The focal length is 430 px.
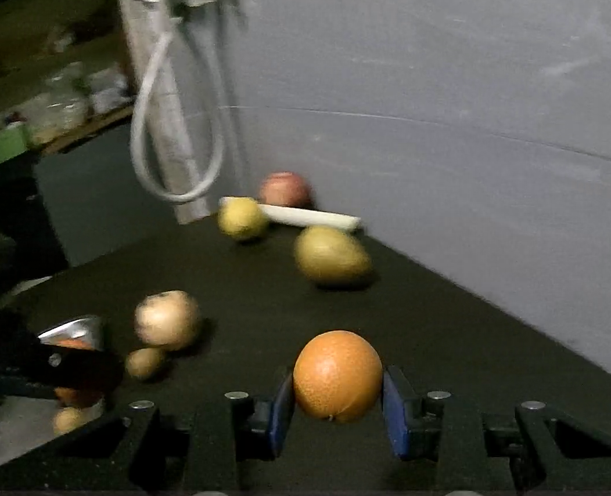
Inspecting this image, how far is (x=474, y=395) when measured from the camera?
25.6cm

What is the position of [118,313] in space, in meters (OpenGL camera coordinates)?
(-0.209, -0.070, -0.451)

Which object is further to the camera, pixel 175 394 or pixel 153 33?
pixel 153 33

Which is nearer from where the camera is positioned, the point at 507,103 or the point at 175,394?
the point at 507,103

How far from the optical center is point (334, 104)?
472mm

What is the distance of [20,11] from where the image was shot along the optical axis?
1.513 metres

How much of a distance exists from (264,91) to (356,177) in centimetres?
25.6

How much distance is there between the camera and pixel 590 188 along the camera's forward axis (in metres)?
0.225

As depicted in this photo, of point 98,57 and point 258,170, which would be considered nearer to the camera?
point 258,170

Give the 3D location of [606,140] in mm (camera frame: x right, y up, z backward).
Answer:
(172, 65, -203)

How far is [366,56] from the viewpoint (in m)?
0.387

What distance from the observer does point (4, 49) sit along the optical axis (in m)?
1.543

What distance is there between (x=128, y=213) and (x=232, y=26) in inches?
28.98

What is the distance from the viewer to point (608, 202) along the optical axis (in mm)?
215

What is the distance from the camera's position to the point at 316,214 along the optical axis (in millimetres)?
525

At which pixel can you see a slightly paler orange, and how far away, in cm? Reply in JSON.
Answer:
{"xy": [337, 375], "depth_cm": 13.0}

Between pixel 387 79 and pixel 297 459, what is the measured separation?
0.321m

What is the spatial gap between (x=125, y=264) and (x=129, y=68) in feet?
5.382
